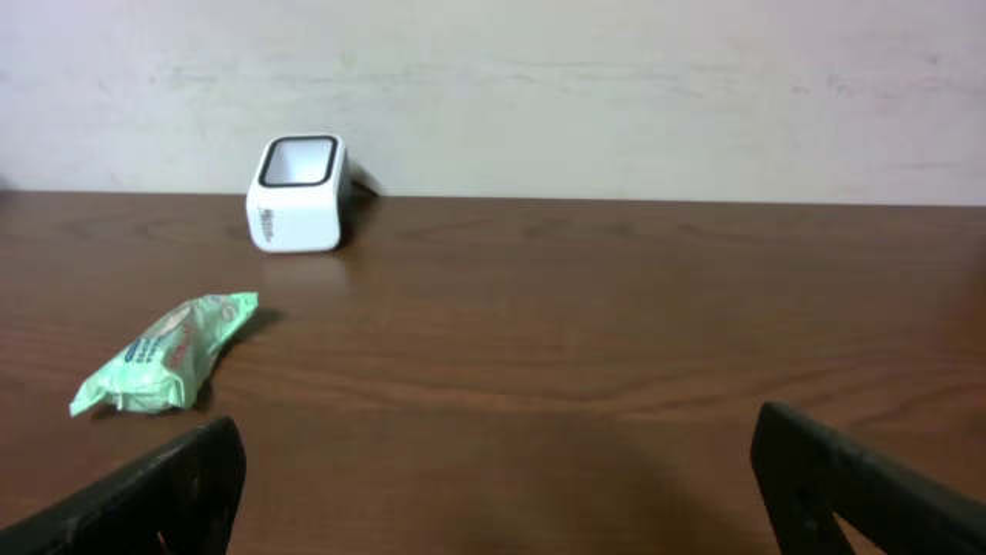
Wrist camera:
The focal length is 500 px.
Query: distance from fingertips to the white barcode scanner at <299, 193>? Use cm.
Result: 43.0 centimeters
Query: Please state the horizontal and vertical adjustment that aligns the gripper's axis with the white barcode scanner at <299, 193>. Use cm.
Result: 18.1 centimeters left, 5.4 centimeters down
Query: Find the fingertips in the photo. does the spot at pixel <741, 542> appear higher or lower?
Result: lower
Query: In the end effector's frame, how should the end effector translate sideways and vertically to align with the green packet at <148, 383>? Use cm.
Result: 20.9 centimeters left, 11.4 centimeters down
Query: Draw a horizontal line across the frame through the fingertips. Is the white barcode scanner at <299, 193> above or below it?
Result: above
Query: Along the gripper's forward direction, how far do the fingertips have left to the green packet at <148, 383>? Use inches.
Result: 6.9 inches
